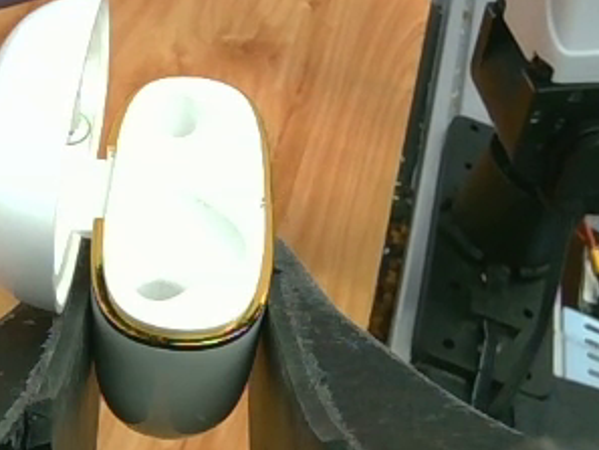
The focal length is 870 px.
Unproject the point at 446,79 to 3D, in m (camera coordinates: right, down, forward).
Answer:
(0.101, -0.102, 0.622)

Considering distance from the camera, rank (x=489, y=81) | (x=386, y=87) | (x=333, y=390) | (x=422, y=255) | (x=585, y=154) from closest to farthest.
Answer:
(x=333, y=390)
(x=585, y=154)
(x=489, y=81)
(x=422, y=255)
(x=386, y=87)

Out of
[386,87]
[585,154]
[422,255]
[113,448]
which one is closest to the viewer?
[113,448]

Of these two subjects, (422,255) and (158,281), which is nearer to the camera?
(158,281)

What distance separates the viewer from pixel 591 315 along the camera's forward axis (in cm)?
51.6

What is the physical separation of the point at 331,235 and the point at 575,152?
14.0cm

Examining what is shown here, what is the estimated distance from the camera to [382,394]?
0.085 m

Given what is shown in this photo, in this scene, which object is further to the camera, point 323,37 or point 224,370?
point 323,37

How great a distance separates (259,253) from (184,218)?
0.011 meters

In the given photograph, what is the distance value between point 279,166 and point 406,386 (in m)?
0.430

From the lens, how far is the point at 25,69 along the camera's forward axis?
0.101 metres

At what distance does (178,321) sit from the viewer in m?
0.101

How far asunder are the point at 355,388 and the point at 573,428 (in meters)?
0.390

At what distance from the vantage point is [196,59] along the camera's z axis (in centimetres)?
55.8

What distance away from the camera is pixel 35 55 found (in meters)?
0.103

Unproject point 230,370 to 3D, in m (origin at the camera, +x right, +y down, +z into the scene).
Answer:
(-0.007, 0.015, 0.092)

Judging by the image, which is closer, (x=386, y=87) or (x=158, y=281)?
(x=158, y=281)

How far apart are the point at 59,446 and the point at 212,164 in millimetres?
88

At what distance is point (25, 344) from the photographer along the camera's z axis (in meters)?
0.091

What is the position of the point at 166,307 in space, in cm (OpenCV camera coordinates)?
(-1.5, 0.9, 9.9)

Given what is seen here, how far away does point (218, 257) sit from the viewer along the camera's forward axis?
0.107 m

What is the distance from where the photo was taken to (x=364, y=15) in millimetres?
650

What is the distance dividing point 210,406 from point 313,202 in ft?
1.382
